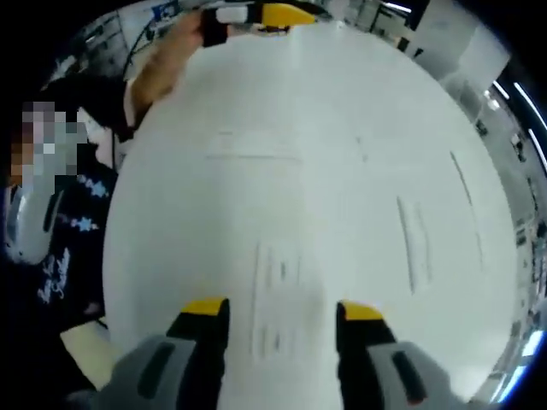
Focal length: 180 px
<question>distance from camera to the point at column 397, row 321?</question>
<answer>It's about 12.7cm away.</answer>
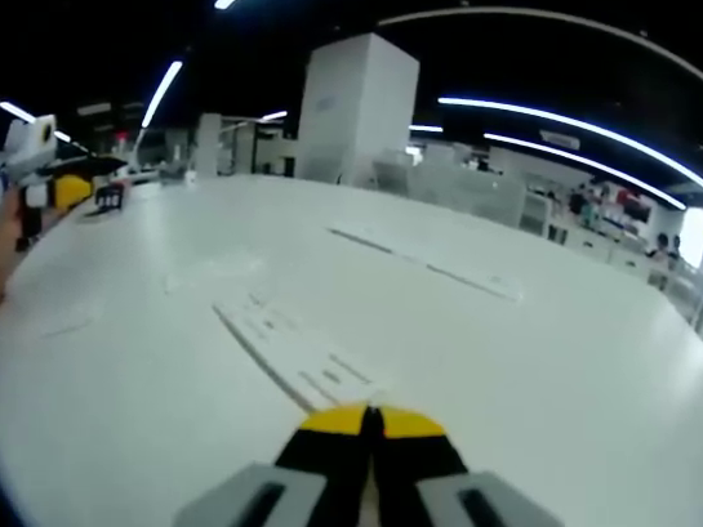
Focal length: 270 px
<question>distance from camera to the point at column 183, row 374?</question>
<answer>It's about 11.9cm away.</answer>
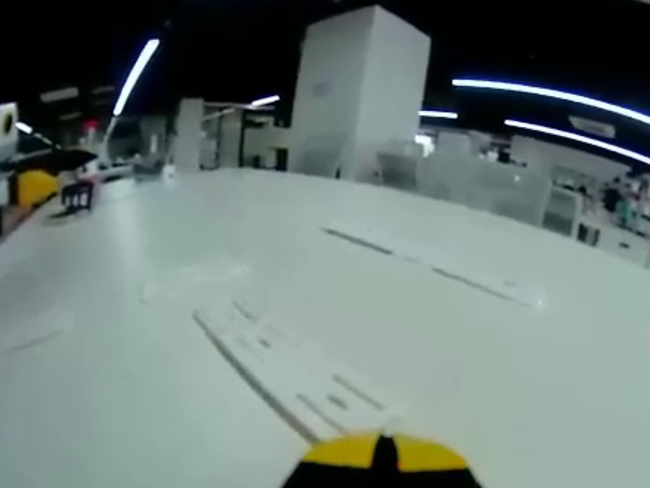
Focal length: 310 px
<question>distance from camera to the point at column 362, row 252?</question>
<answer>It's about 34.9cm away.</answer>
